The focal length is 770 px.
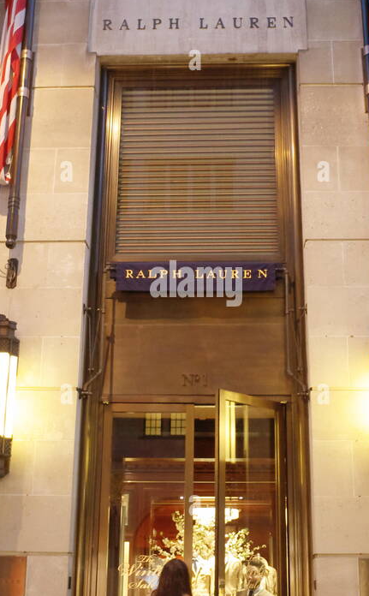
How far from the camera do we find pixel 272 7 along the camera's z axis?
32.7 feet

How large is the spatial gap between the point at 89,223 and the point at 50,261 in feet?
2.25

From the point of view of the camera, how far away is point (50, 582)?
7765 mm

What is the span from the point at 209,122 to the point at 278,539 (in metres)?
5.18

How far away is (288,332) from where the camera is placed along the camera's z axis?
886cm

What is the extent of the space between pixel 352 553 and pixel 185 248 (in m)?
3.94

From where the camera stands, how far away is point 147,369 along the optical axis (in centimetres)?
879

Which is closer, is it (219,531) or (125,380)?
(219,531)

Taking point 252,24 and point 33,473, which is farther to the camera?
point 252,24

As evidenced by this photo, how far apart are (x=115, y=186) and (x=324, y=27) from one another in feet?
10.8

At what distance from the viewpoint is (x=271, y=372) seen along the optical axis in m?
8.74

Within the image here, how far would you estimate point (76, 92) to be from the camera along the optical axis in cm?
963

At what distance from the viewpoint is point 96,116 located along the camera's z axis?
973 centimetres

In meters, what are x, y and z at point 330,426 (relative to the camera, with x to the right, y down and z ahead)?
(1.56, 1.38, 8.18)

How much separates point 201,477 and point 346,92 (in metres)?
4.97

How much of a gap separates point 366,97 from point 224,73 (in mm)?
1888

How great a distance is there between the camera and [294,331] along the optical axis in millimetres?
8841

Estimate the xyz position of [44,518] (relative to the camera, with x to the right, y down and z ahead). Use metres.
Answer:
(-1.46, 2.29, 7.97)

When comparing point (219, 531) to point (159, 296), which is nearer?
point (219, 531)

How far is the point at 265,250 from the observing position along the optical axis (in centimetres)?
929

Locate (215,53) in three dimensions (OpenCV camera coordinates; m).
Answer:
(0.39, -3.07, 9.84)
